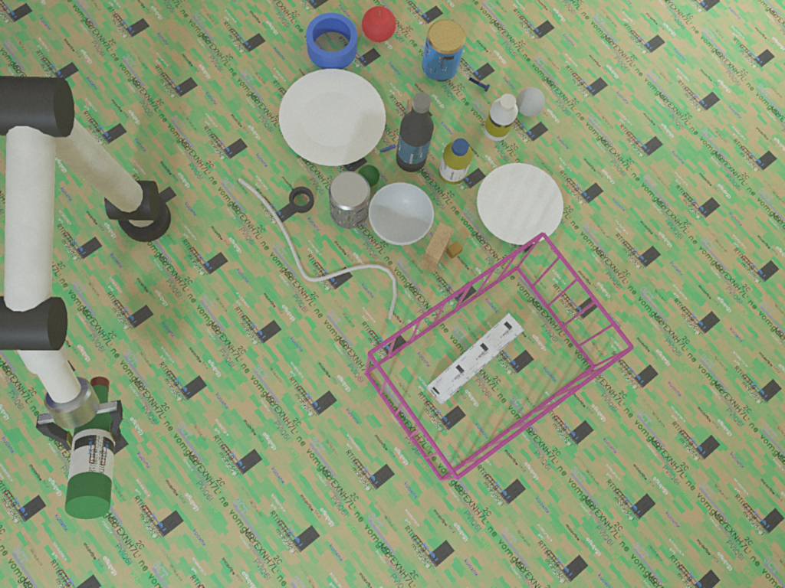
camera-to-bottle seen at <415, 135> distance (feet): 4
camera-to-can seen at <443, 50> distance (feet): 5
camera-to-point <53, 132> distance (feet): 3
